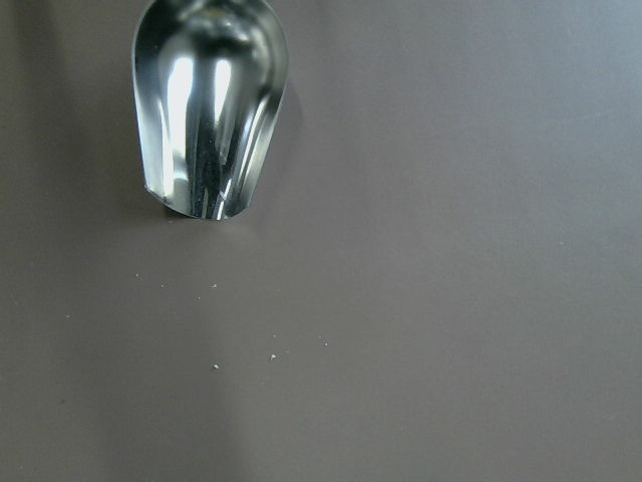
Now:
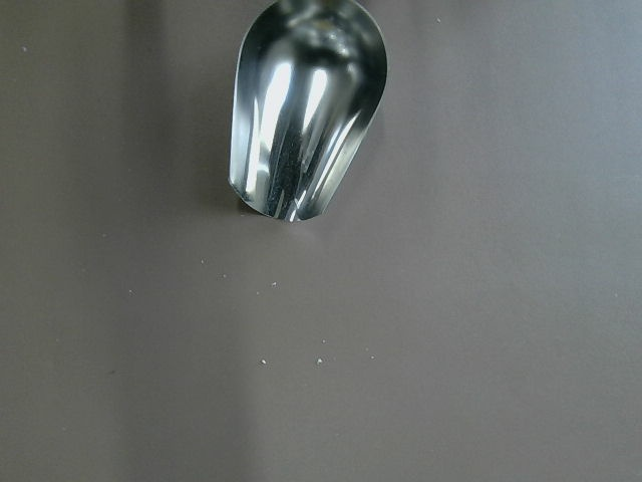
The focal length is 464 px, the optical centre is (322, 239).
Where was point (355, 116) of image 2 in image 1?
[265, 101]
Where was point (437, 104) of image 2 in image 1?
[352, 78]
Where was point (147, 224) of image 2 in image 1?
[73, 245]
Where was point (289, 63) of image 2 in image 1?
[188, 58]
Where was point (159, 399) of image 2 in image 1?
[115, 421]
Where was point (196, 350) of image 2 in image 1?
[144, 366]
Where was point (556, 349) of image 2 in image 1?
[507, 305]
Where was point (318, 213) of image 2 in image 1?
[245, 206]
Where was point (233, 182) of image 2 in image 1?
[151, 188]
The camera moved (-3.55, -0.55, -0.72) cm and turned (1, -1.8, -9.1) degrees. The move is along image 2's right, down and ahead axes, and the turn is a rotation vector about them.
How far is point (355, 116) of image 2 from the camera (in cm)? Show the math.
Match in image 1: (265, 101)
Lens distortion: small
Without the rotation = (265, 101) rotated by (-1, 1.8, 9.1) degrees = (302, 104)
Shift in x = 302 - 355 = -53 px
Pixels from centre = 302 - 322 = -20 px
Depth = (focal length * move right - pixels from centre * move ahead) / shift = (464 * (-3.55) - (-20) * (-0.72)) / (-53) = (-1647.2 - 14.4) / (-53) = -1661.6 / (-53) = 31.4 cm
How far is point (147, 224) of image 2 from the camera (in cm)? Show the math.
Match in image 1: (73, 245)
Lens distortion: small
Without the rotation = (73, 245) rotated by (-1, 1.8, 9.1) degrees = (93, 215)
Shift in x = 93 - 147 = -54 px
Pixels from centre = 93 - 322 = -229 px
Depth = (focal length * move right - pixels from centre * move ahead) / shift = (464 * (-3.55) - (-229) * (-0.72)) / (-54) = (-1647.2 - 164.88) / (-54) = -1812.08 / (-54) = 33.6 cm
